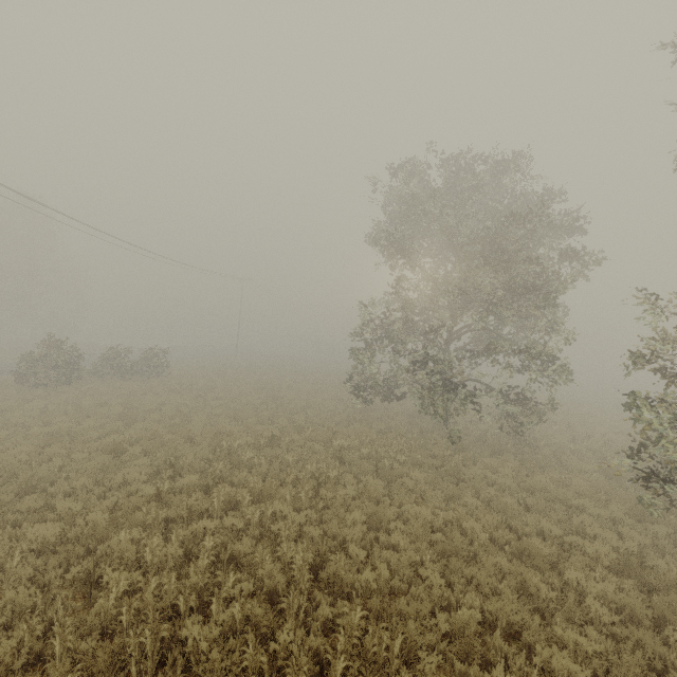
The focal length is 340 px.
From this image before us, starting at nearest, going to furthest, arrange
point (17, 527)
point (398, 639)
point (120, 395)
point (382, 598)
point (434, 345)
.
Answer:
point (398, 639) < point (382, 598) < point (17, 527) < point (434, 345) < point (120, 395)

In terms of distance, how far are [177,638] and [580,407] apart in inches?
1375

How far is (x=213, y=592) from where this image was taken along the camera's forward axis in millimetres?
6391

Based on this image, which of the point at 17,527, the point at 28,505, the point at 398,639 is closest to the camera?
the point at 398,639

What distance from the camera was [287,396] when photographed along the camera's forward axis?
970 inches

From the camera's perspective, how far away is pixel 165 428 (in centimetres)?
1547

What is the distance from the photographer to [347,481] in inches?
446

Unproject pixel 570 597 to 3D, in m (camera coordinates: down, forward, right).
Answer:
(4.96, 6.49, 4.45)

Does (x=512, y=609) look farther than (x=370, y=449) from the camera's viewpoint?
No

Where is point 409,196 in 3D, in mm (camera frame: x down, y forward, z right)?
(-6738, 16031, 3382)

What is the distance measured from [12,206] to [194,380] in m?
30.1

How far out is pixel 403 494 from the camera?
409 inches

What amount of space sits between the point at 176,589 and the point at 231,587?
3.06ft

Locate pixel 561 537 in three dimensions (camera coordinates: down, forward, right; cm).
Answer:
(539, 915, 602)

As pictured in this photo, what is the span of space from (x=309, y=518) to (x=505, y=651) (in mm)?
4856

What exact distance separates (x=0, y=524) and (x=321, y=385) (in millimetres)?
22493

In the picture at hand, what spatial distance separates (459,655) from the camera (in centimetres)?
554

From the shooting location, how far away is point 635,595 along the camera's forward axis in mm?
6812

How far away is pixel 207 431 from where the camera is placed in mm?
15023

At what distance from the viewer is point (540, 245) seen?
602 inches

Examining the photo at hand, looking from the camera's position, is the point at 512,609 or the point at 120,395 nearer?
the point at 512,609

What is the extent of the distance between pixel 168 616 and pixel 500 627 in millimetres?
5847

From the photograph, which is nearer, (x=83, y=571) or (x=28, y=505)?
(x=83, y=571)
